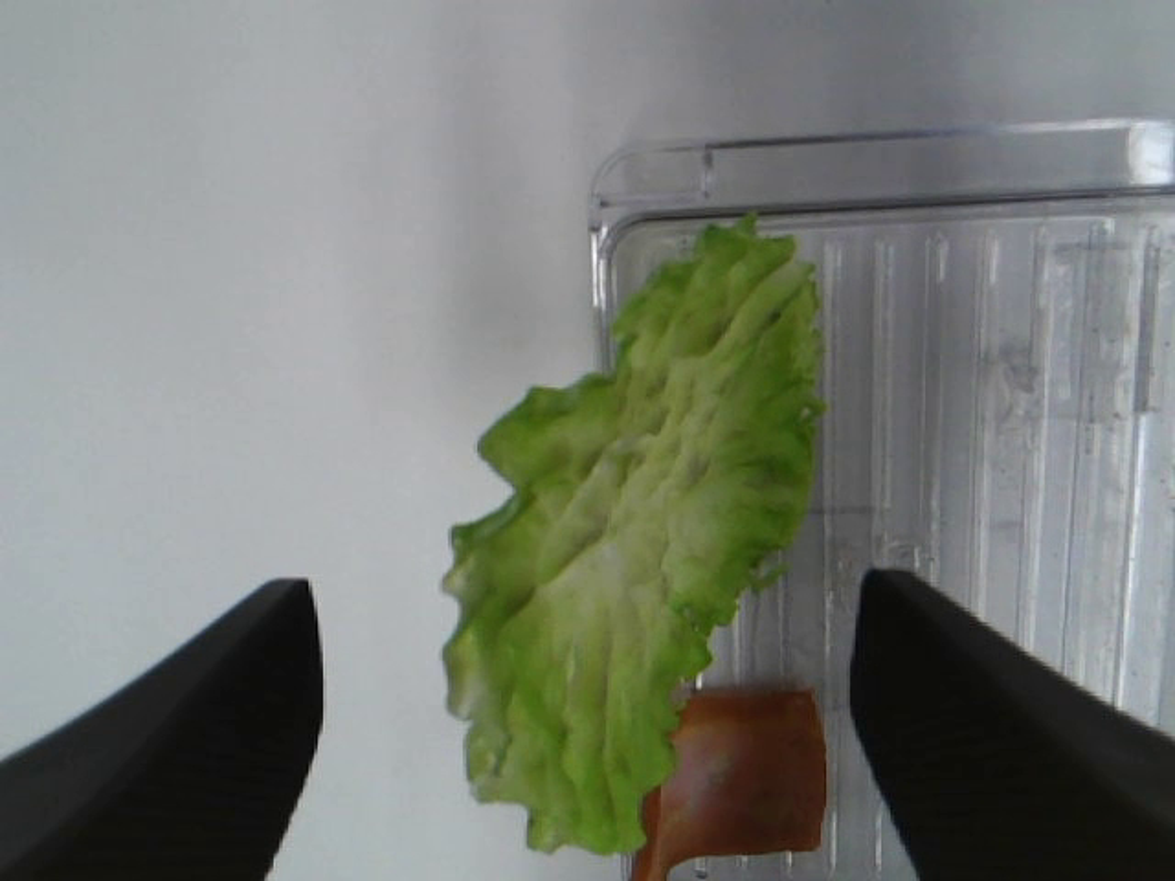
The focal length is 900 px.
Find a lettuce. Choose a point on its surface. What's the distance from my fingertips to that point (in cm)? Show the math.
Where the fingertips would meet: at (583, 638), depth ≈ 12.1 cm
Lettuce: at (658, 476), depth ≈ 16.6 cm
Ahead = object depth - fingertip depth = 16.6 - 12.1 = 4.5 cm
Right of the fingertips ≈ 1.4 cm
Down from the fingertips ≈ -1.8 cm
Total distance = sqrt(ahead^2 + right^2 + down^2) = sqrt(4.5^2 + 1.4^2 + (-1.8)^2) = 5.0 cm
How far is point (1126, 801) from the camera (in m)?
0.068
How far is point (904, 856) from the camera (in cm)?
23.3
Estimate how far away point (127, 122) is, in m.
0.206
